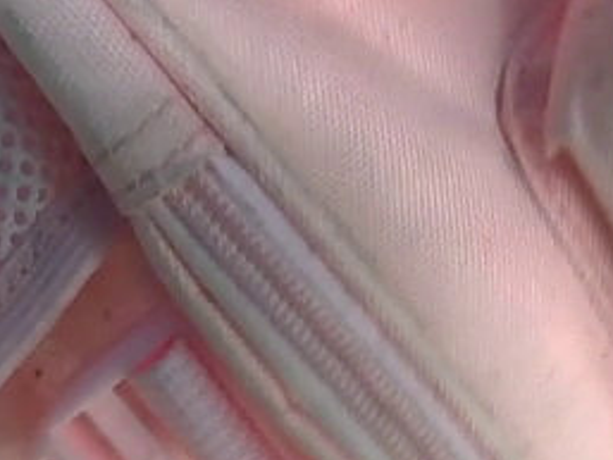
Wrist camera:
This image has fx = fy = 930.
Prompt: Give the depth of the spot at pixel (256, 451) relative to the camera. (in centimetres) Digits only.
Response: 12.1

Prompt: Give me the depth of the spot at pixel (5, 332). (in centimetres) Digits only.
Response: 11.3

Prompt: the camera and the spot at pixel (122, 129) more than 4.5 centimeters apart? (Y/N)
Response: Y

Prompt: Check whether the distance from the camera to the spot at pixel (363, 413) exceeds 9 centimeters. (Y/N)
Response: Y

